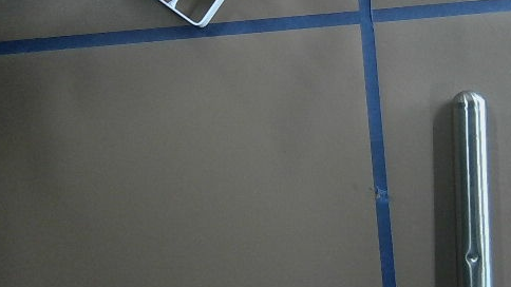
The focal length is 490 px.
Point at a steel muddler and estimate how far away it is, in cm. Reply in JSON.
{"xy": [473, 218], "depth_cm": 34.8}
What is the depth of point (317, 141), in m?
0.366
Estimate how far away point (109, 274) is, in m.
0.365
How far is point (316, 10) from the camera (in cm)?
36.5
